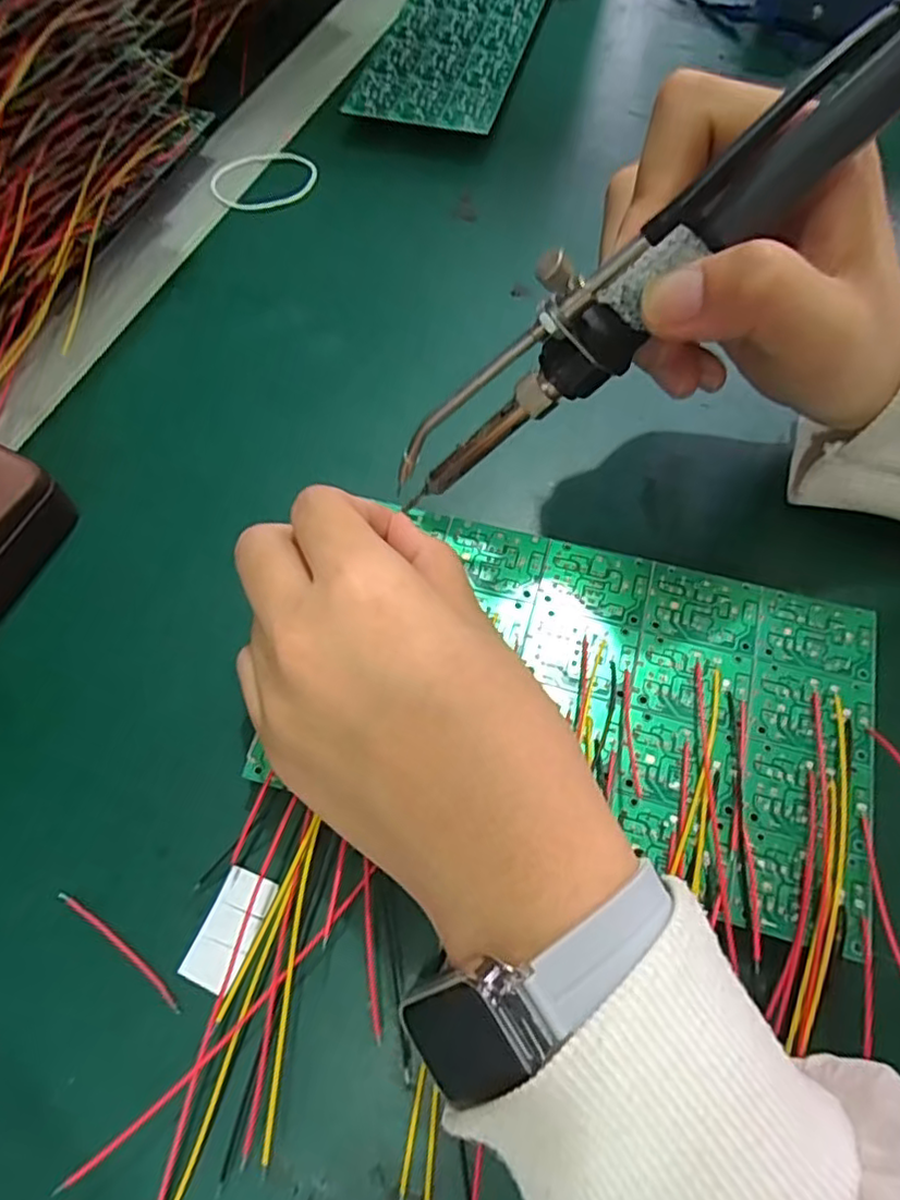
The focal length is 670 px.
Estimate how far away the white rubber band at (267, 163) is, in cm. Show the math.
Endpoints: (209, 188), (318, 178)
Actual size ≈ 5.5 cm
Size in pixels = sqrt((318 - 209)^2 + (188 - 178)^2) = 109 px
Distance from the camera = focal length * actual size / size in pixels = 670 * 5.5 / 109 = 33.8 cm
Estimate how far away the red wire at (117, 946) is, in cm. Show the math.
Endpoints: (61, 891), (179, 1009)
Actual size ≈ 4.6 cm
Size in pixels = sqrt((179 - 61)^2 + (1009 - 891)^2) = 167 px
Distance from the camera = focal length * actual size / size in pixels = 670 * 4.6 / 167 = 18.5 cm
